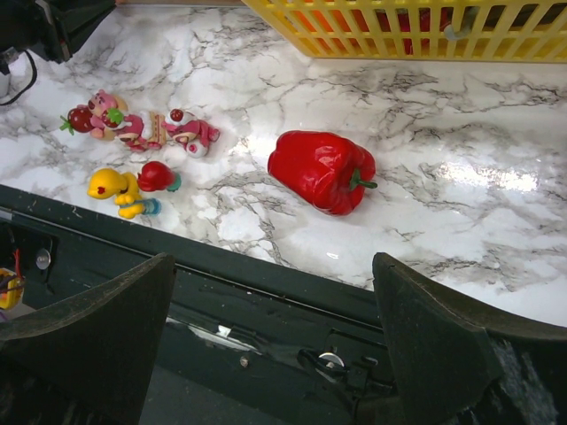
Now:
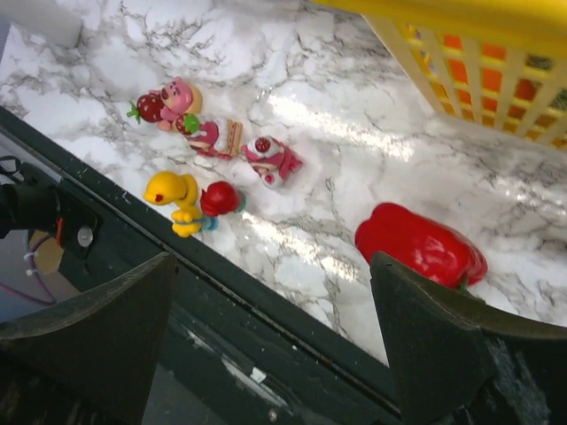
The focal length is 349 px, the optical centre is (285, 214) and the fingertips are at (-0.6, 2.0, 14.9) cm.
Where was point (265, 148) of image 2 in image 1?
[179, 116]
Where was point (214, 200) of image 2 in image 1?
[149, 176]
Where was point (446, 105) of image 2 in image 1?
[312, 49]
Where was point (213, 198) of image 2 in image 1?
[148, 175]
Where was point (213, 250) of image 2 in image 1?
[162, 230]
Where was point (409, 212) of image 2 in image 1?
[302, 132]
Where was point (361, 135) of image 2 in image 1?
[260, 95]
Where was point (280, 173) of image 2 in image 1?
[201, 142]
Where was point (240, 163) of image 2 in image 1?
[169, 148]
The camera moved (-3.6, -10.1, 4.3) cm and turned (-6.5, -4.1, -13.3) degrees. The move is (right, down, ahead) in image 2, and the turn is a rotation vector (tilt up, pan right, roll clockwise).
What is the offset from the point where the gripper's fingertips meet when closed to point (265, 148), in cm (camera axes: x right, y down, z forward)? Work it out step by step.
Same point in image 1: (179, 116)
Lens distortion: small
Corrected for the turn = (179, 116) rotated by (6.5, 4.1, 13.3) degrees = (232, 54)
Disparity in y = 54 - 148 = -94 px
Pixels from centre = 54 - 214 = -160 px
Depth = (focal length * move down - pixels from centre * move ahead) / disparity = (349 * (-10.1) - (-160) * 4.3) / (-94) = (-3524.9 - (-688)) / (-94) = -2836.9 / (-94) = 30.2 cm
Right of the camera = (x - centre x) * depth / focal length = (265 - 285) * 30.2 / 349 = -1.7 cm
Down from the camera = (y - centre y) * depth / focal length = (148 - 214) * 30.2 / 349 = -5.7 cm
From the fingertips = (right, down, depth) - fingertips = (-1.7, -5.7, 30.2) - (-0.6, 2.0, 14.9) = (-1.1, -7.7, 15.3) cm
Would closing now pinch that exact spot? no
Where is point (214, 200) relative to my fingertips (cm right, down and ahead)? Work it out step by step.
Same point in image 1: (149, 176)
Lens distortion: small
Corrected for the turn = (149, 176) rotated by (6.5, 4.1, 13.3) degrees = (191, 109)
Disparity in y = 109 - 200 = -91 px
Pixels from centre = 109 - 214 = -105 px
Depth = (focal length * move down - pixels from centre * move ahead) / disparity = (349 * (-10.1) - (-105) * 4.3) / (-91) = (-3524.9 - (-451.5)) / (-91) = -3073.4 / (-91) = 33.8 cm
Right of the camera = (x - centre x) * depth / focal length = (214 - 285) * 33.8 / 349 = -6.9 cm
Down from the camera = (y - centre y) * depth / focal length = (200 - 214) * 33.8 / 349 = -1.4 cm
From the fingertips = (right, down, depth) - fingertips = (-6.9, -1.4, 33.8) - (-0.6, 2.0, 14.9) = (-6.3, -3.4, 18.9) cm
Would closing now pinch that exact spot? no
